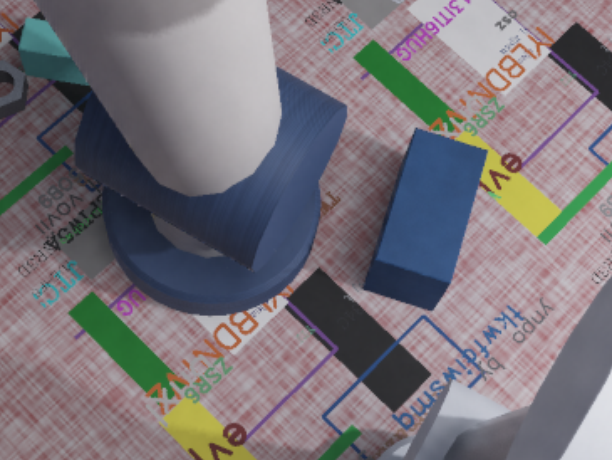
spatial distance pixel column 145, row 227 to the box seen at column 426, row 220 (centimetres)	18
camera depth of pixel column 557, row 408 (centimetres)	25
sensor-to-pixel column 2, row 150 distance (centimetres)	77
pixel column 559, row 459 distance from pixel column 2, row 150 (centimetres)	61
